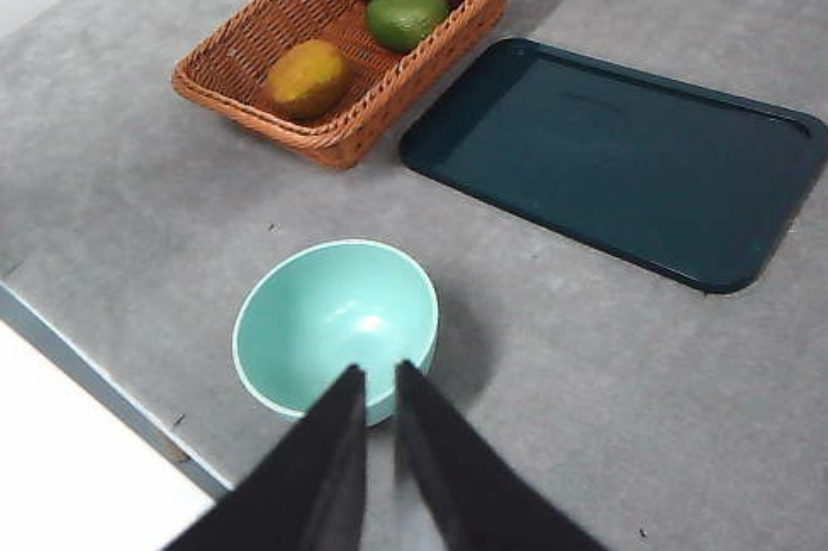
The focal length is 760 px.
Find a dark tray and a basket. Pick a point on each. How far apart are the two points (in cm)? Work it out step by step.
Dark tray: pixel (677, 177), depth ≈ 51.4 cm
Basket: pixel (307, 4), depth ≈ 69.7 cm
Difference across the image ≈ 31.1 cm
Depth difference = 69.7 - 51.4 = 18.3 cm
Straight-line distance = √(difference across the image² + depth difference²) = √(31.1² + 18.3²) = 36.1 cm
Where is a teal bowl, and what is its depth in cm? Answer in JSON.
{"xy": [341, 304], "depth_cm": 48.5}
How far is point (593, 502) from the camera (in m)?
0.392
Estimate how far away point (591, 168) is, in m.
0.537
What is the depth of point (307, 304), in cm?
47.9
